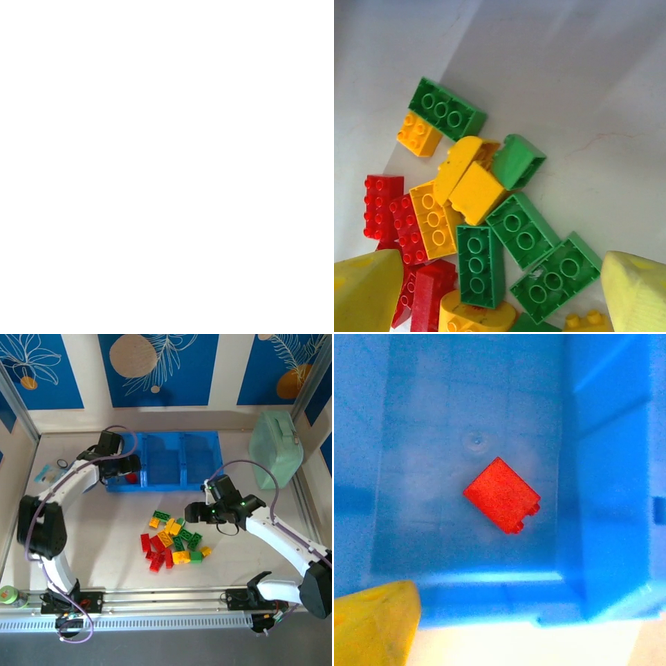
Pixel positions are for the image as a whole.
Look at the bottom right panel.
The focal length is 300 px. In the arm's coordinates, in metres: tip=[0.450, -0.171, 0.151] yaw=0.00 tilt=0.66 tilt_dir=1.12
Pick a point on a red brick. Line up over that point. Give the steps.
Red brick: at (501, 495)
Going straight down, the gripper lands at: (491, 556)
Gap right in the image ~ 0.001 m
Gap up in the image ~ 0.040 m
Image right, in the arm's axes = (cos(yaw), sin(yaw)) = (cos(0.00), sin(0.00)) = (1.000, 0.000)
Image up, in the arm's axes = (-sin(yaw), cos(yaw)) = (0.000, 1.000)
Move = gap right * image right + gap up * image up = 0.001 * (1.000, 0.000) + 0.040 * (0.000, 1.000) = (0.001, 0.040) m
New position = tip + move = (0.450, -0.171) + (0.001, 0.040) = (0.451, -0.131) m
Length of the move = sqrt(0.001**2 + 0.040**2) = 0.040 m
Lined up to begin with (within 0.02 m)? 0.040 >= 0.02, so no
